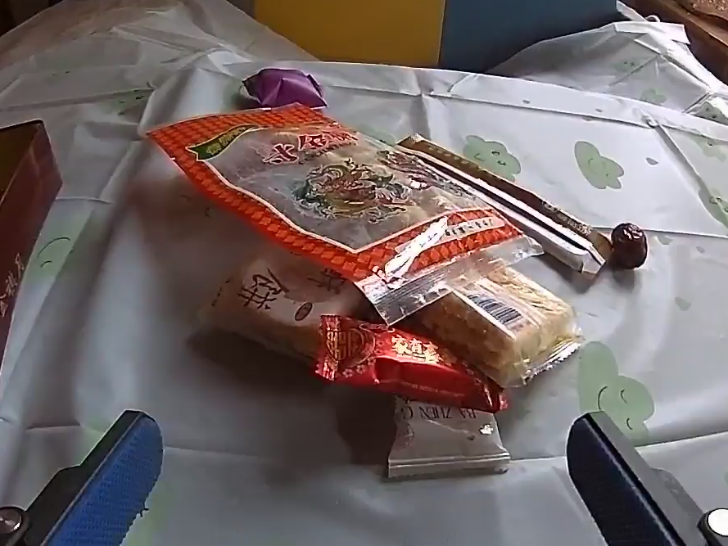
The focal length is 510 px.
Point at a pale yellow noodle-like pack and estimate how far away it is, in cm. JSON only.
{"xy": [490, 317], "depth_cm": 20.3}
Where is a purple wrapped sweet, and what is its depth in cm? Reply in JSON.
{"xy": [283, 87], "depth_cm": 38.6}
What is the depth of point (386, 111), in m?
0.414
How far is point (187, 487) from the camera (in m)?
0.182
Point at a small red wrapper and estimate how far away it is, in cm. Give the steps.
Pixel: (406, 364)
Edge pixels: (319, 345), (495, 384)
Size in the image = sqrt((495 - 319)^2 + (384 - 345)^2) = 180 px
Real size: about 7.5 cm
Distance = focal length * real size / size in the image = 510 * 7.5 / 180 = 21.2 cm
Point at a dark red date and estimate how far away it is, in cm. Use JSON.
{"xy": [628, 241], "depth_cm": 29.3}
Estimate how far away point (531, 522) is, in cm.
18.0
